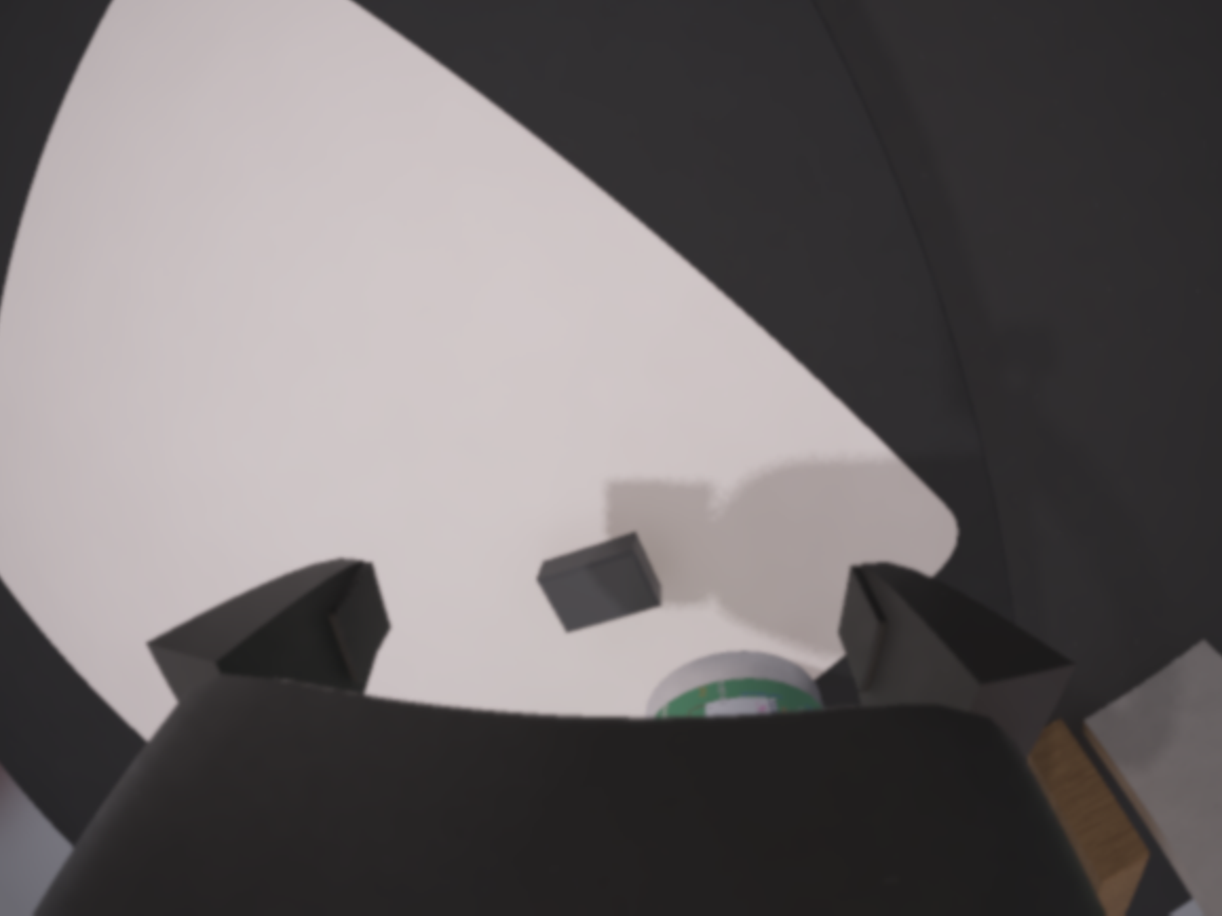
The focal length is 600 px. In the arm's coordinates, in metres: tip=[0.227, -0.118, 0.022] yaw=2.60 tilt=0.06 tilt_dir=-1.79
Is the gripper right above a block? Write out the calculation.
Block: at (600, 583)
Going straight down, the gripper lands at: (631, 456)
Gap right in the picture ≈ -0.009 m
Gap up in the picture ≈ -0.036 m
Picture right, in the arm's axes = (cos(yaw), sin(yaw)) = (cos(2.60), sin(2.60)) = (-0.857, 0.516)
Picture up, in the arm's axes = (-sin(yaw), cos(yaw)) = (-0.516, -0.857)
Move = gap right × picture right + gap up × picture up = -0.009 × (-0.857, 0.516) + (-0.036) × (-0.516, -0.857) = (0.026, 0.026) m
Goal = tip + move = (0.227, -0.118) + (0.026, 0.026) = (0.253, -0.092) m
Length of the move = √(0.026² + 0.026²) = 0.037 m
Lined up (within 0.02 m)? 0.037 ≥ 0.02, so no
